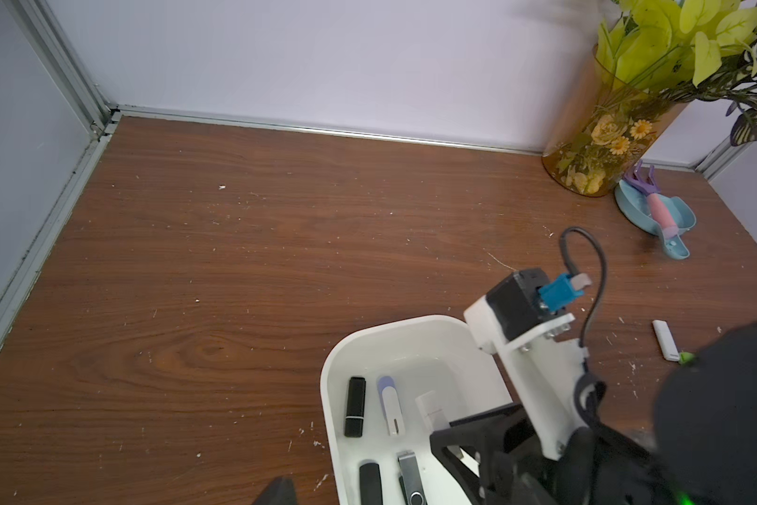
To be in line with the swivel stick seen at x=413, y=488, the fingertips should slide 0.7 centimeters to the right.
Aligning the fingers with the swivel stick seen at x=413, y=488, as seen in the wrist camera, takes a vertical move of 19.0 centimeters down.
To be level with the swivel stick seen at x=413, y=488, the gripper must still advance 12.4 centimeters.
